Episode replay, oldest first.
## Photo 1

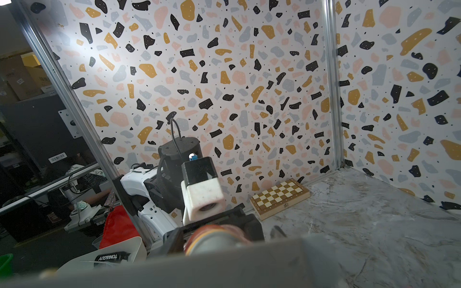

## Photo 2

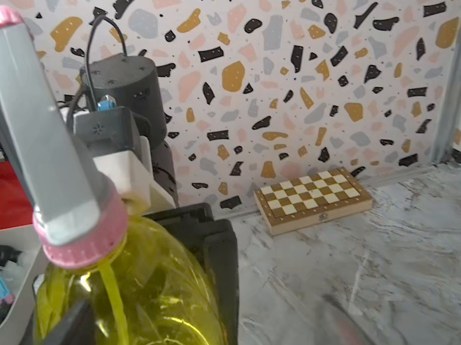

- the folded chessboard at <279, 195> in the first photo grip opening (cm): 11.3
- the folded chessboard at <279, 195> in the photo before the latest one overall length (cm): 24.0
